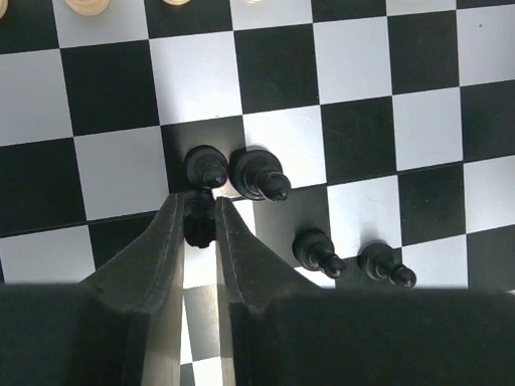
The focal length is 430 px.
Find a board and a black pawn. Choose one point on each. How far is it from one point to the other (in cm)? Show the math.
Board: pixel (421, 104), depth ≈ 17.9 cm
Black pawn: pixel (315, 254), depth ≈ 16.9 cm
Gap across the image ≈ 7.6 cm
Depth gap = 17.9 − 16.9 = 1.0 cm
Distance = √(gap across the image² + depth gap²) = √(7.6² + 1.0²) = 7.7 cm
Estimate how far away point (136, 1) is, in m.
0.155
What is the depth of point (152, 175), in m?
0.163
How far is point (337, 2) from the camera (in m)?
0.168
